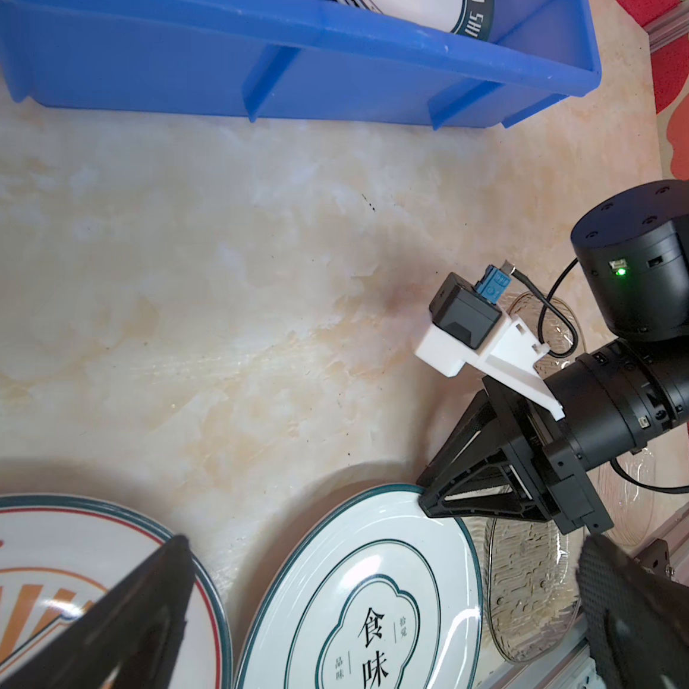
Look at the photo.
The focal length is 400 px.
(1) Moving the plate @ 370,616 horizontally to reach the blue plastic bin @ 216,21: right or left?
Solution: Left
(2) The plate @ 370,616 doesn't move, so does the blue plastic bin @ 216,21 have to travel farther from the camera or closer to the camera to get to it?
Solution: Farther
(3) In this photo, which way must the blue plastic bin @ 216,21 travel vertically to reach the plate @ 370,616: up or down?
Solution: Down
